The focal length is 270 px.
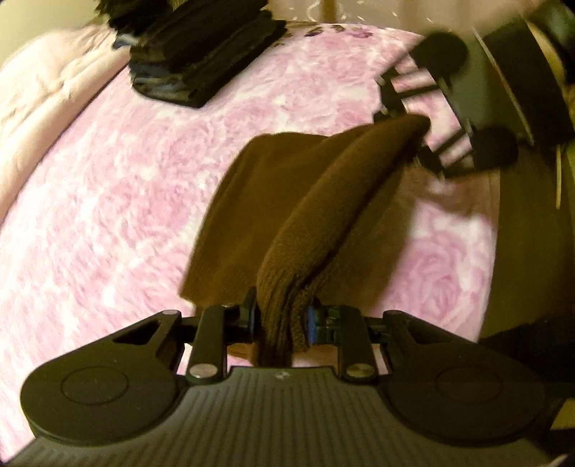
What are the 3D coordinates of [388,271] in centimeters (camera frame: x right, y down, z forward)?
(10.9, 3.8, 25.2)

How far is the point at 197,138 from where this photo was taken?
410mm

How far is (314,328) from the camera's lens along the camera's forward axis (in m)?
0.098

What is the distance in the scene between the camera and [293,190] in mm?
272

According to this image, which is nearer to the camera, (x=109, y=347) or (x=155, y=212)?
(x=109, y=347)

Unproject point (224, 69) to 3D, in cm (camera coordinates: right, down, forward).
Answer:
(-11.2, -32.1, 43.9)

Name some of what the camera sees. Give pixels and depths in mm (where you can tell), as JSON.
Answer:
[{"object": "pale pink quilt", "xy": [47, 97]}, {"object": "brown fleece garment", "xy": [288, 201], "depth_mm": 269}, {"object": "pink flowered blanket", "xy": [108, 216], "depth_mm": 374}]

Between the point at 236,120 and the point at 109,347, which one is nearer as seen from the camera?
the point at 109,347

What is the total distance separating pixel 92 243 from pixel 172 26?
15.17 inches

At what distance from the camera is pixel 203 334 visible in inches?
3.16

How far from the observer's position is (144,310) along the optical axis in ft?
0.946

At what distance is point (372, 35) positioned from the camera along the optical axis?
457 mm

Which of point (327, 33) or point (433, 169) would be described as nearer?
point (433, 169)

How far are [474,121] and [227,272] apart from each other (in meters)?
0.255

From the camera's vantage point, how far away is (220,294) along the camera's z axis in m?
0.249

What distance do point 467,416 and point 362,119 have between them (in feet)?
1.264

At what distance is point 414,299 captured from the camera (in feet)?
0.770

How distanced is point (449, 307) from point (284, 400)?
24.2 cm
